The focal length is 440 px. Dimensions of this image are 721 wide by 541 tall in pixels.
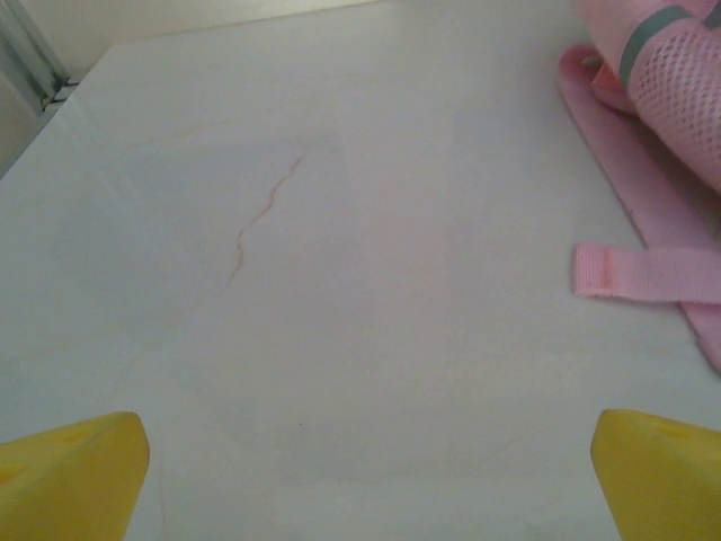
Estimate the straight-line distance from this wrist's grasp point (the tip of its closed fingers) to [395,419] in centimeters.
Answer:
6.5

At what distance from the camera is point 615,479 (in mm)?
86

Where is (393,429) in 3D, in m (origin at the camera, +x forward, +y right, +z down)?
(0.153, 0.011, 0.056)

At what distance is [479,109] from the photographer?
269mm

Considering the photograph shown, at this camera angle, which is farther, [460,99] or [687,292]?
[460,99]

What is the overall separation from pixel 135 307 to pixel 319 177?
0.115 meters

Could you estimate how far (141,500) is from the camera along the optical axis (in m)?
0.149

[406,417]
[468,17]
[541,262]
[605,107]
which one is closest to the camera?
[406,417]

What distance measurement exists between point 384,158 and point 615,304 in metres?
0.140

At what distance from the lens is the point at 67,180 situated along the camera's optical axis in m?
0.283

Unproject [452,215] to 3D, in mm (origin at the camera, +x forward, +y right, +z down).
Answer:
(215, 44, -25)

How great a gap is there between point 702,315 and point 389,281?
0.391ft

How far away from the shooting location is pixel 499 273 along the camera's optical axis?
0.620 ft

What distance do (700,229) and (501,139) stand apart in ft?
0.346

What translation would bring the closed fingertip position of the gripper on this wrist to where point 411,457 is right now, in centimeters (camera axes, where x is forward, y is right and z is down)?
(5.3, 1.5, 2.8)

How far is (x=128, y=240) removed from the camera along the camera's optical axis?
237mm

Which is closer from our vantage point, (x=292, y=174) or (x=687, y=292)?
(x=687, y=292)

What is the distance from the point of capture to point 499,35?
1.062 ft

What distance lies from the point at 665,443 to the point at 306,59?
1.125ft

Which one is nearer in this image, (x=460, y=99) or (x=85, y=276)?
(x=85, y=276)

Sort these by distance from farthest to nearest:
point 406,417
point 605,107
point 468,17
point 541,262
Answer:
point 468,17, point 605,107, point 541,262, point 406,417

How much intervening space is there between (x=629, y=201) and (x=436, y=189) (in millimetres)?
90

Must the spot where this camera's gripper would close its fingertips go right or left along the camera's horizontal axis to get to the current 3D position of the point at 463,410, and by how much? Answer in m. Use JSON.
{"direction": "right", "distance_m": 0.034}

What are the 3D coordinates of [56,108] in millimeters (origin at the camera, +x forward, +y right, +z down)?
(388, -270, -141)

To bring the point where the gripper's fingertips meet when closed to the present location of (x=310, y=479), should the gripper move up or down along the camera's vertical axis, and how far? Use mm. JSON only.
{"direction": "down", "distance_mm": 35}

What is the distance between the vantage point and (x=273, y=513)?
14.1 cm

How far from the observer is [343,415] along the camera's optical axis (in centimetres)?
15.9
